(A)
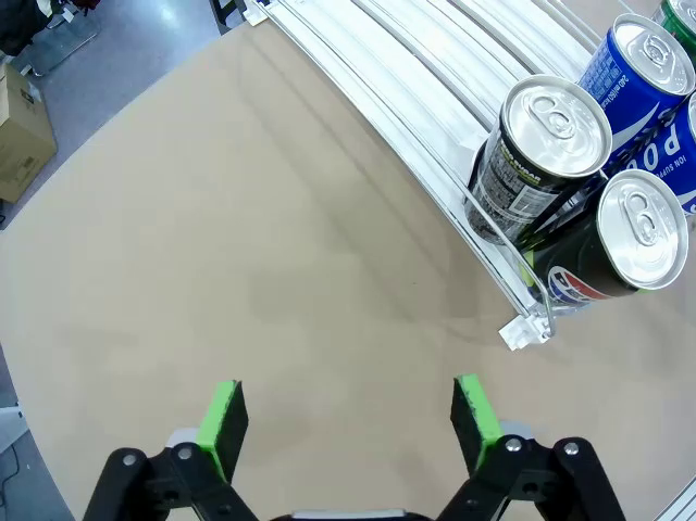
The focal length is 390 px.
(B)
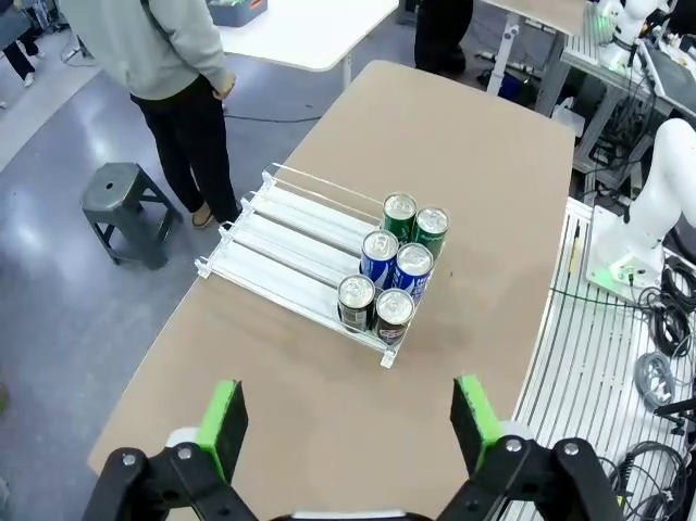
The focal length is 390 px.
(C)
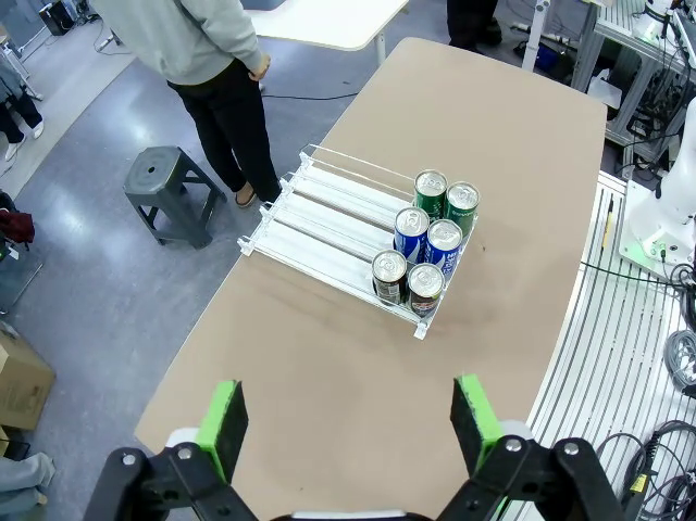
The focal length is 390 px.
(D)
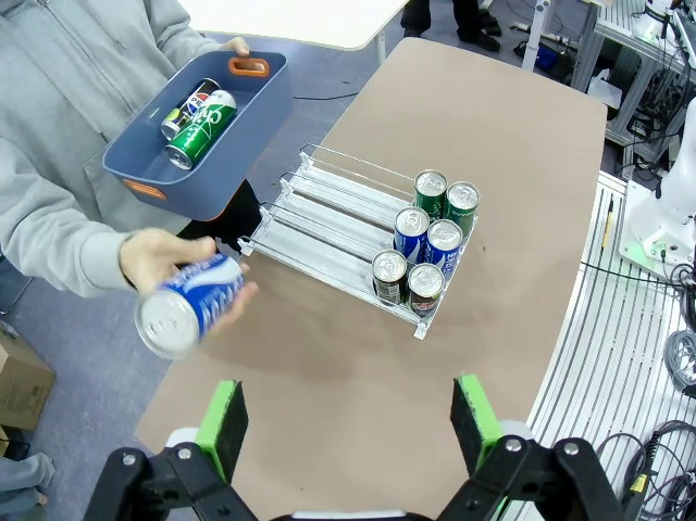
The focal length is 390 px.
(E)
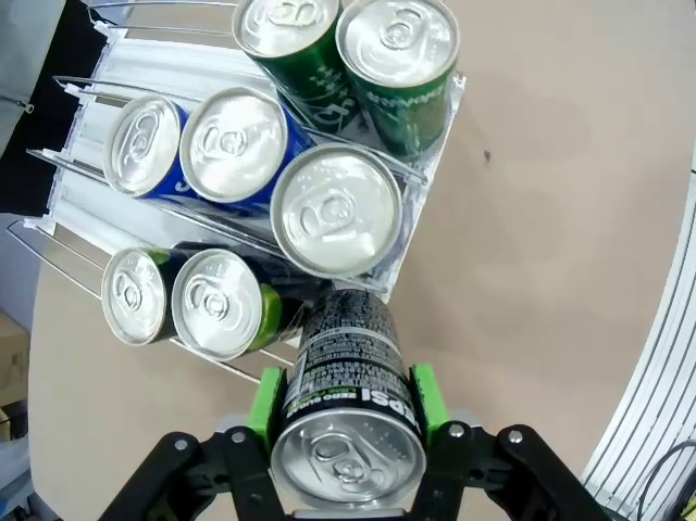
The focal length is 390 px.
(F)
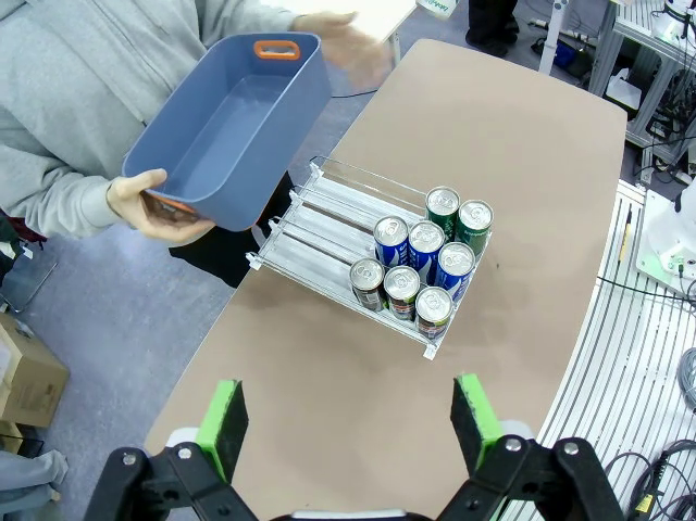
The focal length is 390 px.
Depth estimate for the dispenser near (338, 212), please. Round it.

About 75 cm.

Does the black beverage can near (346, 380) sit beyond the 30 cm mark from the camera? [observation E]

No.

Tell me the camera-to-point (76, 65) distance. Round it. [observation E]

About 30 cm.

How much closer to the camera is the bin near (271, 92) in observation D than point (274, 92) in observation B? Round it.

175 cm.

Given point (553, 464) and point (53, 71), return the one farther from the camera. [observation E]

Point (53, 71).

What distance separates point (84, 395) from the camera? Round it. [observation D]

About 152 cm.

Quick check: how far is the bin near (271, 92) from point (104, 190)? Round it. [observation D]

About 32 cm.

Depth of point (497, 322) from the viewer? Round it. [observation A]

About 25 cm.

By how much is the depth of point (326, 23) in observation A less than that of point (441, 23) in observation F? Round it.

202 cm.

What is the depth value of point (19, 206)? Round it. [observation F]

About 46 cm.

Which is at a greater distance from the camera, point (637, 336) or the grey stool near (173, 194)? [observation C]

The grey stool near (173, 194).

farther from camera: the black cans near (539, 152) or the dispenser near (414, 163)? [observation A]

The dispenser.

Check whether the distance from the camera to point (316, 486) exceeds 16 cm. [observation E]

No.

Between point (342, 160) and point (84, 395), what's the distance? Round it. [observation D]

About 169 cm.

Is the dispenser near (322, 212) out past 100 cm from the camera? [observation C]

No.

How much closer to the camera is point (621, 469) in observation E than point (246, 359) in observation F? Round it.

29 cm.

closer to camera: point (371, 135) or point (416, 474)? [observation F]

Point (416, 474).

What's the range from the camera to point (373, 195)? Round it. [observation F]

About 76 cm.

